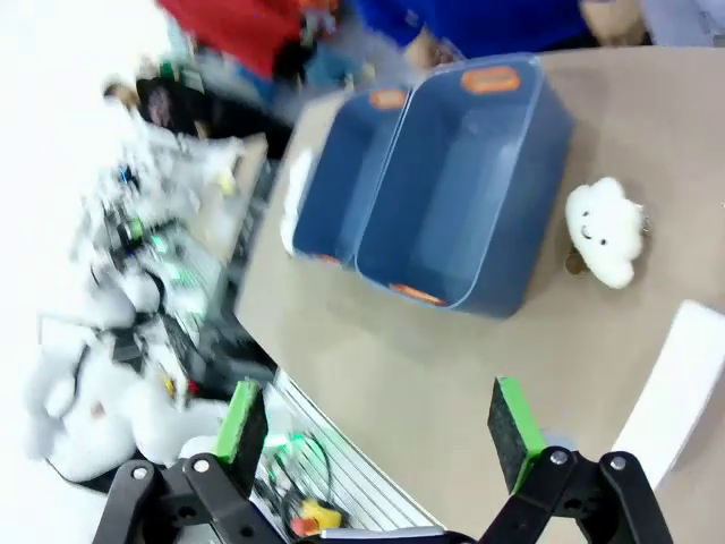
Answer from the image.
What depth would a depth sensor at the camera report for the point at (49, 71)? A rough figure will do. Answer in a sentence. The camera is 2.6 m from the point at (49, 71).
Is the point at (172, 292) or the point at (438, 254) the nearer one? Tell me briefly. Closer: the point at (438, 254)
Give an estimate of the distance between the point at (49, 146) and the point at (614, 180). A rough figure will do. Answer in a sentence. My estimate is 4.2 m.
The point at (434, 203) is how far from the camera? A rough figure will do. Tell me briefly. Roughly 0.5 m from the viewpoint.
